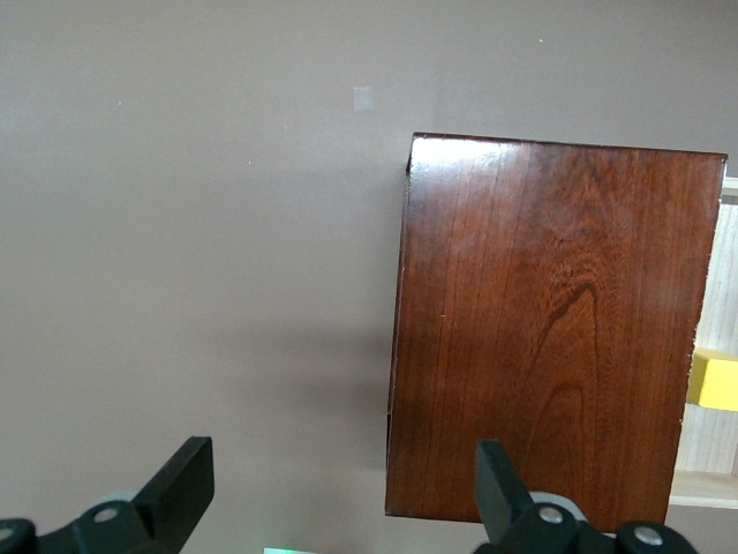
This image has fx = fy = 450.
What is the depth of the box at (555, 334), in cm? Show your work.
Actual size ~ 25.6 cm
Edges: (394, 323), (692, 345)
Apparent size = sqrt((692 - 394)**2 + (345 - 323)**2) = 299 px
Distance from the camera = focal length * actual size / apparent size = 450 * 25.6 / 299 = 38.5 cm
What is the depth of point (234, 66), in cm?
56.0
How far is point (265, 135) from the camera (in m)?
0.571
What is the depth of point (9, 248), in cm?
60.0
